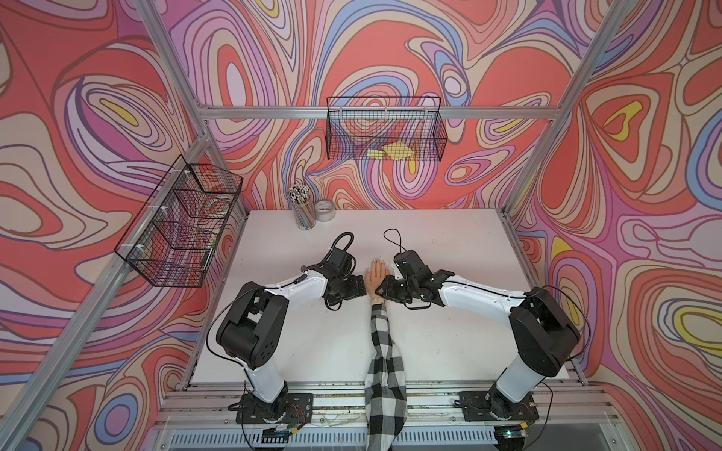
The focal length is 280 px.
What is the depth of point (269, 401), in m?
0.623
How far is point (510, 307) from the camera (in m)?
0.496
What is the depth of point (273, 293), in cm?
51.7
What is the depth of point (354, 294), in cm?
84.1
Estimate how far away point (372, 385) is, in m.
0.761
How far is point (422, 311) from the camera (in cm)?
92.4
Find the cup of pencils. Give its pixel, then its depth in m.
(304, 210), 1.085 m
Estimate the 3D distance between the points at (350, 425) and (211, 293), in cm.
66.6
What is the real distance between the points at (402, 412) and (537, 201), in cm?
89.2
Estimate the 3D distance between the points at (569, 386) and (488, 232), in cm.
58.4
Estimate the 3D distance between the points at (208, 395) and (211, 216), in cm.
51.4
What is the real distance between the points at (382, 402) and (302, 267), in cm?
40.1
